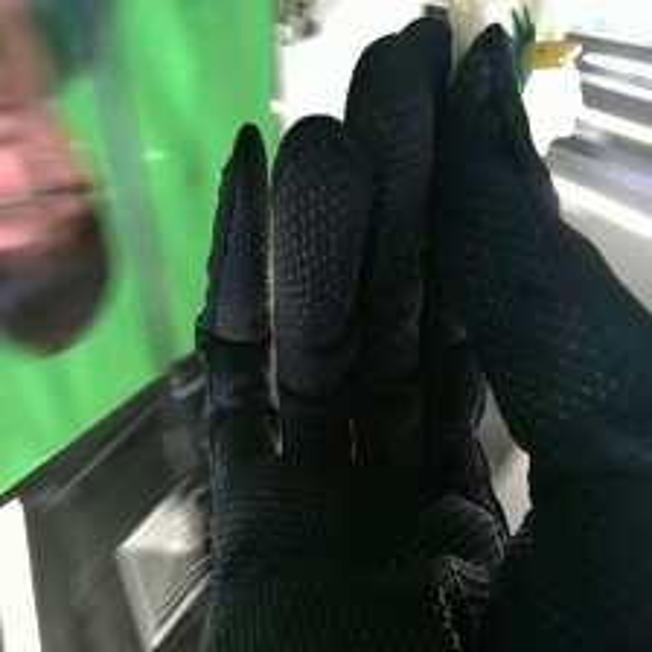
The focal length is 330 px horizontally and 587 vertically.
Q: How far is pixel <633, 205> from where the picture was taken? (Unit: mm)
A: Approx. 1019 millimetres.
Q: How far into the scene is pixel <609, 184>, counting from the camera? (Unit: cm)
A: Approx. 104.3 centimetres.
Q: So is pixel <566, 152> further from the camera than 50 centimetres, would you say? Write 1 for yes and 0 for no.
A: 1
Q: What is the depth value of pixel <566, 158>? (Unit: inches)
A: Approx. 42.9 inches.
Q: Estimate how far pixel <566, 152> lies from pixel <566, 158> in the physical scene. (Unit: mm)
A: Approx. 11 millimetres.
